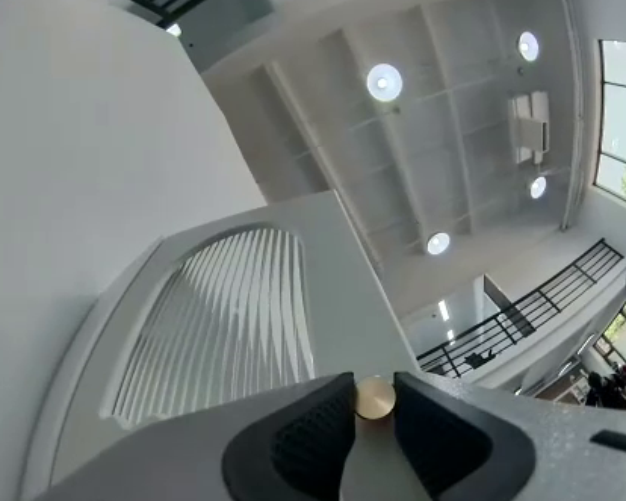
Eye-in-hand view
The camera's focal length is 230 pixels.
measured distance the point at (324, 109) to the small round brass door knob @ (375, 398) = 4.43 m
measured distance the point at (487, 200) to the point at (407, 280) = 2.84 m
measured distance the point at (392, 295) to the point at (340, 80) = 4.73 m
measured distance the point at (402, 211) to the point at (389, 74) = 2.77 m
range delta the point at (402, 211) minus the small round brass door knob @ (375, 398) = 4.62 m
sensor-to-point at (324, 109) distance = 3.72 m
